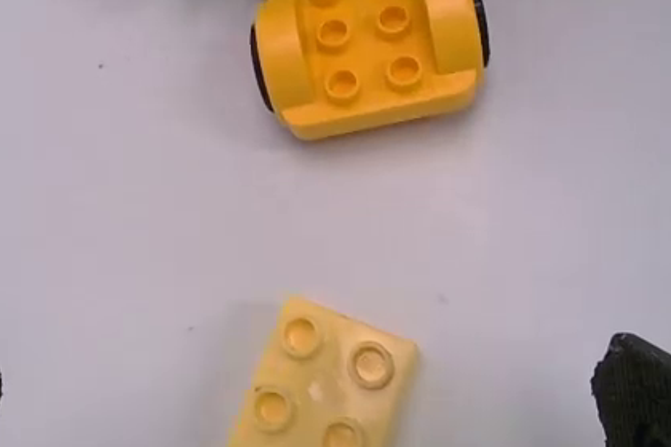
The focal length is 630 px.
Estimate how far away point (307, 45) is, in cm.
16.9
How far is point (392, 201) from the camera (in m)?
0.169
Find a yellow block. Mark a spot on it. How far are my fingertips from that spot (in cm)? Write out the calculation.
Where the fingertips would meet: at (293, 366), depth ≈ 9.5 cm
Yellow block: at (310, 438), depth ≈ 13.1 cm
Ahead = object depth − fingertip depth = 13.1 − 9.5 = 3.6 cm
Right of the fingertips ≈ 0.4 cm
Down from the fingertips ≈ 2.8 cm
Total distance = √(ahead² + right² + down²) = √(3.6² + 0.4² + 2.8²) = 4.6 cm
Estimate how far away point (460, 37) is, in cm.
15.4
